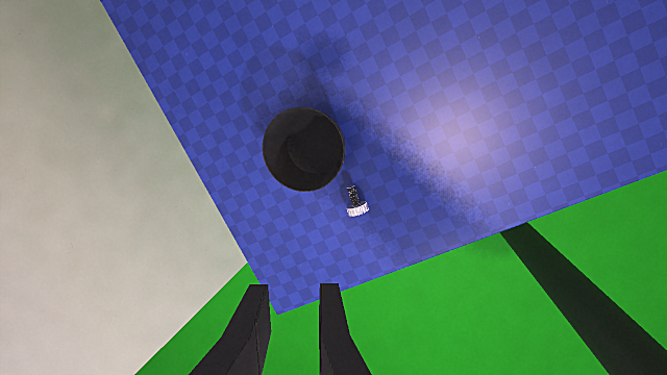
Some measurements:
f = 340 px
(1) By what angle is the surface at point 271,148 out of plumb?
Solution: 8 deg
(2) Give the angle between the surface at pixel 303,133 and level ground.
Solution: 0 deg
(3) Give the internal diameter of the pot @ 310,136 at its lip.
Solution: 4 inches
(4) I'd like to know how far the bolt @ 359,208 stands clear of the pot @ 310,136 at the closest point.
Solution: 1 inch
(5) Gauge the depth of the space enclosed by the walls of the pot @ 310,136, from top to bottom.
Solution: 2 inches
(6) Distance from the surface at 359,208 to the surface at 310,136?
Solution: 5 inches
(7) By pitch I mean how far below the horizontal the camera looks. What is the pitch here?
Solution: 73 deg
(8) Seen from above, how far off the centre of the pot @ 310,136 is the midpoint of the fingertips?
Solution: 3 inches
